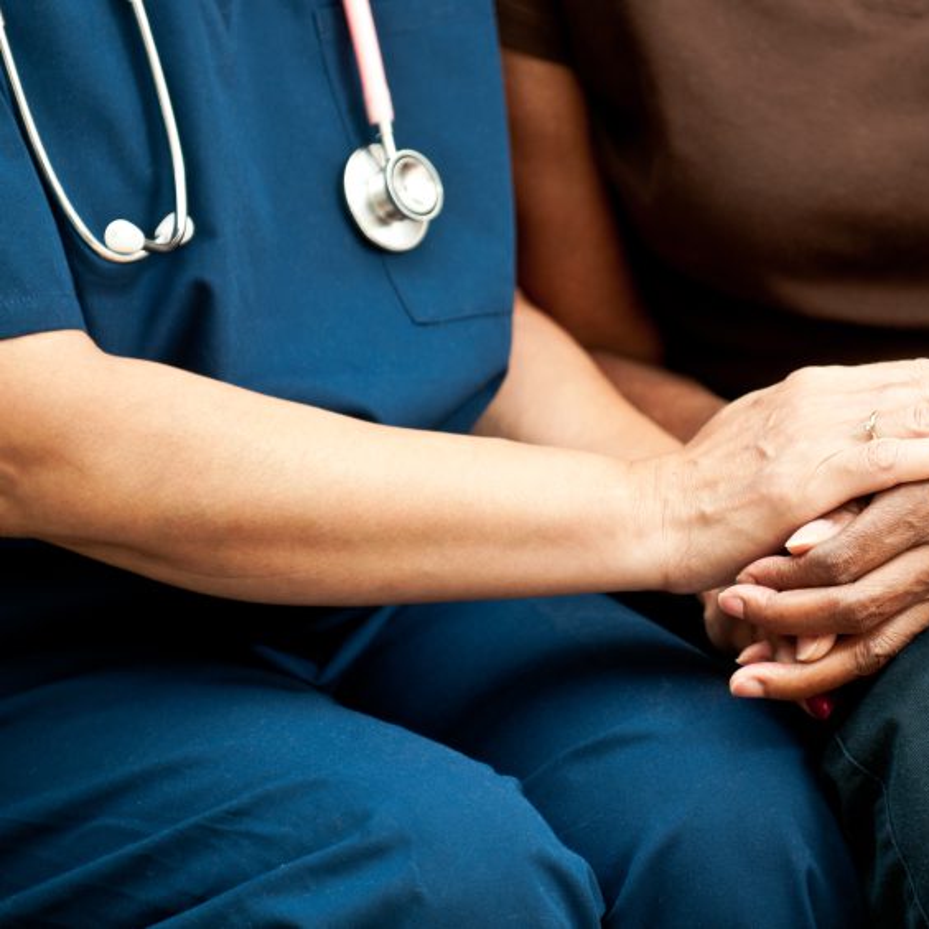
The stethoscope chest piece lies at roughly 1.012 m from the camera.
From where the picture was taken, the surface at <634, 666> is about 1.002 m away.
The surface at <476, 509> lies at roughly 0.933 m from the camera.
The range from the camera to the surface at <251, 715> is 0.917 m.
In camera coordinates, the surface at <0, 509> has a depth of 0.885 m.
